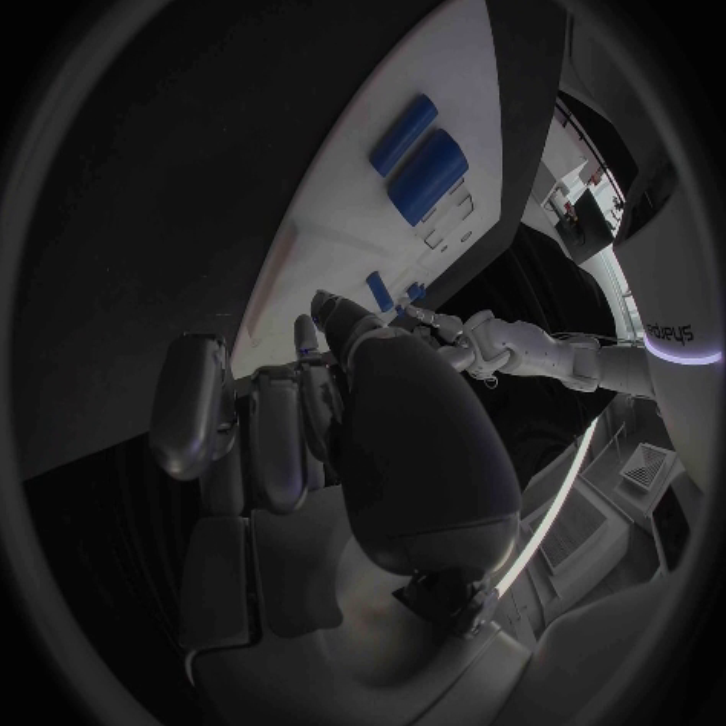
How much extra depth does point (504, 267) have over point (458, 216) (inches)?

36.3

How much extra depth does point (270, 314) have over point (327, 150) (inches)?

2.9

distance camera point (460, 172)
Answer in inches.

4.4

Please verify whether the lens is less than 2in from point (228, 196). Yes or no?

No

